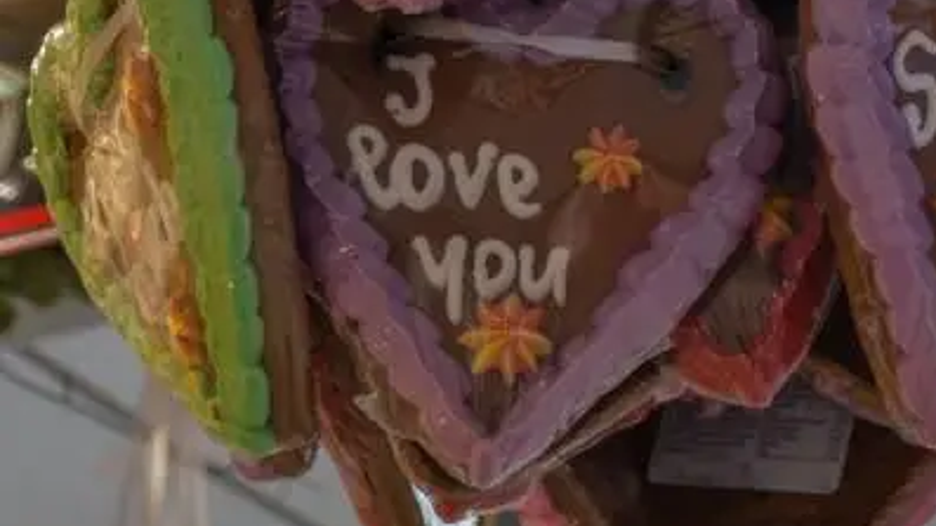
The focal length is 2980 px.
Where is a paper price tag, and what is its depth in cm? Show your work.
Pixel: (755, 446)
Edge pixels: (654, 451), (849, 442)
Apparent span = √((849 - 654)² + (451 - 442)²) = 195 px
Real span ≈ 5.9 cm
Distance = focal length · real span / apparent span = 2980 · 5.9 / 195 = 90.2 cm
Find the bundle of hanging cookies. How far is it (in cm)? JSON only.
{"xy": [625, 3], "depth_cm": 79.4}
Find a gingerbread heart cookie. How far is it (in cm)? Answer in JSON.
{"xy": [175, 163], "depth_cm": 76.2}
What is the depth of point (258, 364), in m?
0.763
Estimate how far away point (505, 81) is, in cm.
78.3
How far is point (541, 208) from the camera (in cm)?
77.4
